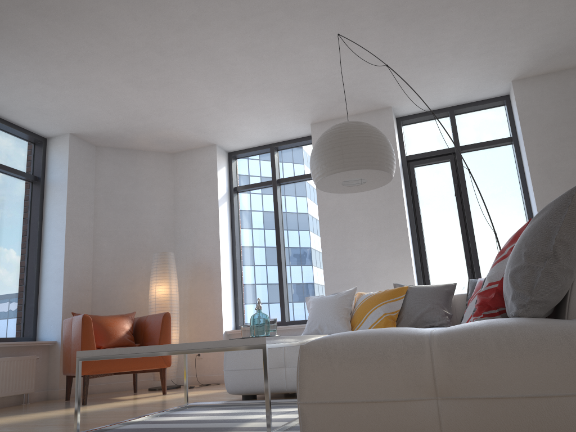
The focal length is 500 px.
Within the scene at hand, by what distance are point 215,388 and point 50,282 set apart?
2192 millimetres

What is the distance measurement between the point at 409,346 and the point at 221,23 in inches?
135

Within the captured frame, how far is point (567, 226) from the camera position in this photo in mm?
1658

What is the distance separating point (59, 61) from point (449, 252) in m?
4.49

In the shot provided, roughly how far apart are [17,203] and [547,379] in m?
5.75

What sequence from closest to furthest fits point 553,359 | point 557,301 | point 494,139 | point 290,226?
point 553,359 → point 557,301 → point 494,139 → point 290,226

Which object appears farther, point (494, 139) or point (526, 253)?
point (494, 139)

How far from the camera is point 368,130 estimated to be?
3313 mm

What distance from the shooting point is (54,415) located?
378 cm

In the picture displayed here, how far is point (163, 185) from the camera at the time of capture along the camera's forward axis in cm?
660

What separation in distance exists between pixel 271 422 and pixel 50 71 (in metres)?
3.93

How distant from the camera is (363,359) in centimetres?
147

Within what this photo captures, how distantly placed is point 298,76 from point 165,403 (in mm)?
3281

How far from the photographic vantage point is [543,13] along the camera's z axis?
4.29 m

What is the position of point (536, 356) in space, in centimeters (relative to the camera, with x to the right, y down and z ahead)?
(66, 37, 132)

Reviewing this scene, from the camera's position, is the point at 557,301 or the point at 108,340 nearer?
the point at 557,301

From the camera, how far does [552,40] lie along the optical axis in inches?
185

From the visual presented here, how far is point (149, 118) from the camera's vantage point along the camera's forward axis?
570 centimetres

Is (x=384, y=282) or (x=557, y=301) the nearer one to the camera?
(x=557, y=301)

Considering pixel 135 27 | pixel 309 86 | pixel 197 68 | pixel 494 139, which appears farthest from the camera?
pixel 494 139

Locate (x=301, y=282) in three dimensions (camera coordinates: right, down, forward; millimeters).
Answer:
(166, 829, 6259)

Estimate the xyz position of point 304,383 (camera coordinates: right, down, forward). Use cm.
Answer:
(5, 51, 151)

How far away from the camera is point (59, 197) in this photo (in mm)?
5777
